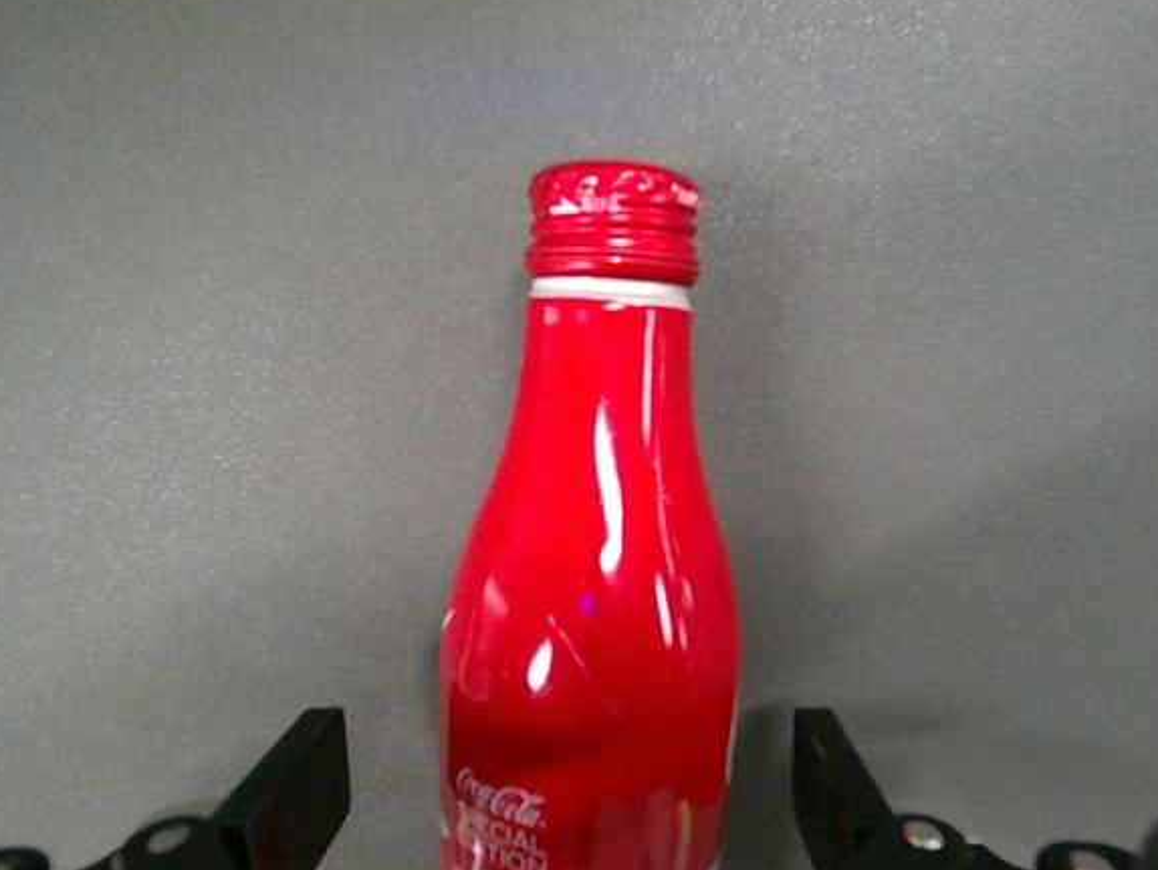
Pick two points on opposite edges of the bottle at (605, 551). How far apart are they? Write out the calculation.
Actual size ≈ 4.4 cm
Opposite edges: (467, 551), (725, 551)
Size in pixels = 725 - 467 = 258 px
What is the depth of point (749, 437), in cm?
15.3
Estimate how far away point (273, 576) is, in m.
0.161
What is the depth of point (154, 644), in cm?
16.4
